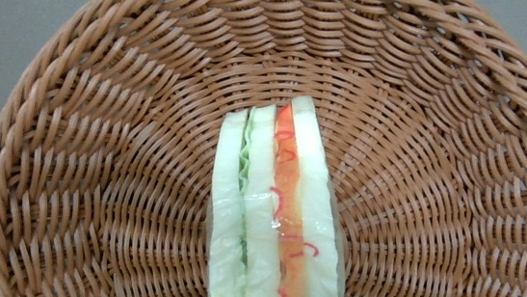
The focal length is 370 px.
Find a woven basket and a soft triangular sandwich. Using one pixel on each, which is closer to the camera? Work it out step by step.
Woven basket: pixel (459, 153), depth ~ 21.0 cm
Soft triangular sandwich: pixel (275, 260), depth ~ 14.3 cm
Depths: 14.3 < 21.0
Closer: soft triangular sandwich
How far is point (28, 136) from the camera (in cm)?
17.5
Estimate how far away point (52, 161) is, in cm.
18.8
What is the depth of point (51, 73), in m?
0.166
